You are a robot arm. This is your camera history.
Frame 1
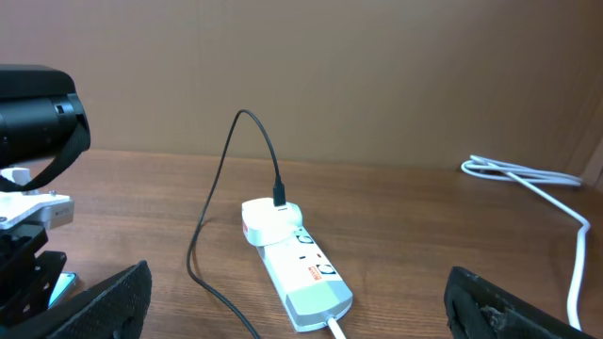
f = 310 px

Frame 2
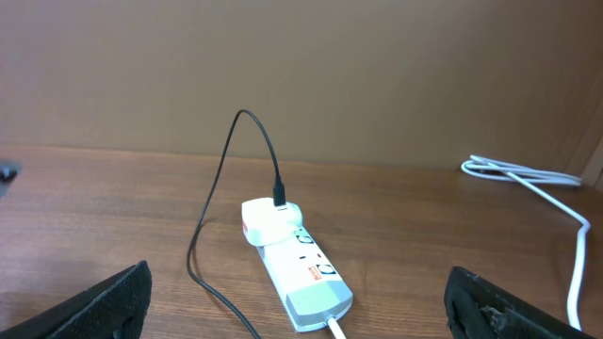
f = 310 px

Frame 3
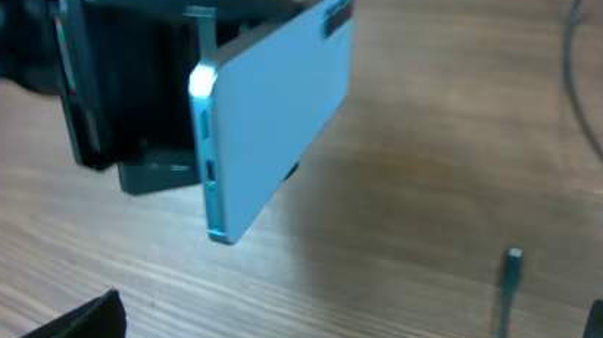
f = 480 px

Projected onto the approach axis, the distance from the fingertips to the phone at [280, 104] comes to 4.0 inches.
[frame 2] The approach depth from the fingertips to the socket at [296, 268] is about 7.1 inches.
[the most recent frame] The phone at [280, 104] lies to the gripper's left.
